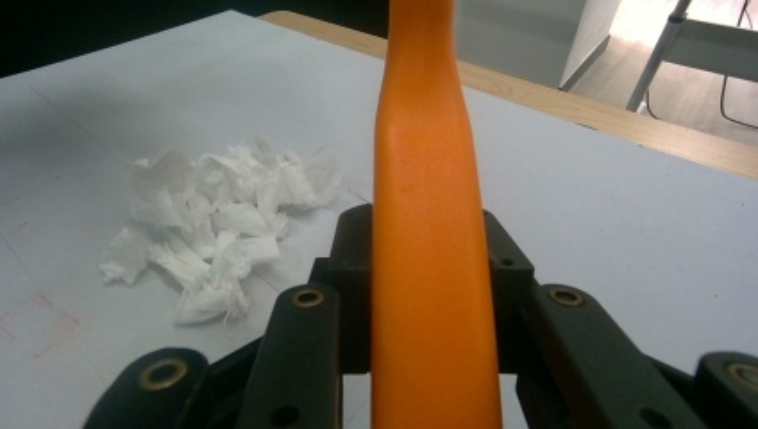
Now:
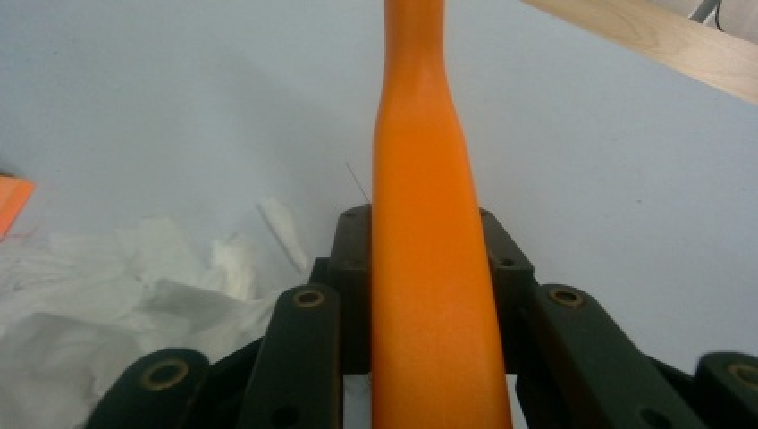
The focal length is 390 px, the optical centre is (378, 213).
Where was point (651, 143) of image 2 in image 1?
[486, 129]
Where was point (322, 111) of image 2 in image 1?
[317, 123]
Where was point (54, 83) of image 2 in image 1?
[180, 116]
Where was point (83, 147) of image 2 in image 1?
[197, 139]
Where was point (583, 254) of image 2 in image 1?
hidden
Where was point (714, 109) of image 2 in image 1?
[524, 116]
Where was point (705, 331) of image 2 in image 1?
[494, 193]
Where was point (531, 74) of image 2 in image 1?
hidden
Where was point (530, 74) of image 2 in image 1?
hidden
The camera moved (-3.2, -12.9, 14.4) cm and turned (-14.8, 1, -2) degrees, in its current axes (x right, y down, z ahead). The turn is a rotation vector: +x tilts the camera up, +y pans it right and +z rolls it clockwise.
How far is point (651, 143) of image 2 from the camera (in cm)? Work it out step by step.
Match in image 1: (486, 129)
Lens distortion: small
Without the rotation = (486, 129) rotated by (14.8, -1, 2) degrees = (494, 20)
Parallax in x = 494 - 651 = -157 px
Pixels from centre = 494 - 378 = 116 px
Depth = (focal length · move right - pixels from centre · move ahead) / parallax = (390 · (-3.2) - 116 · 14.4) / (-157) = (-1248 - 1670.4) / (-157) = -2918.4 / (-157) = 18.6 cm
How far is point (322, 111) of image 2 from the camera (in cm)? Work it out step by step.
Match in image 1: (317, 123)
Lens distortion: small
Without the rotation = (317, 123) rotated by (14.8, -1, 2) degrees = (309, 4)
Parallax in y = 4 - 111 = -107 px
Pixels from centre = 4 - 213 = -209 px
Depth = (focal length · move down - pixels from centre · move ahead) / parallax = (390 · (-12.9) - (-209) · 14.4) / (-107) = (-5031 - (-3009.6)) / (-107) = -2021.4 / (-107) = 18.9 cm
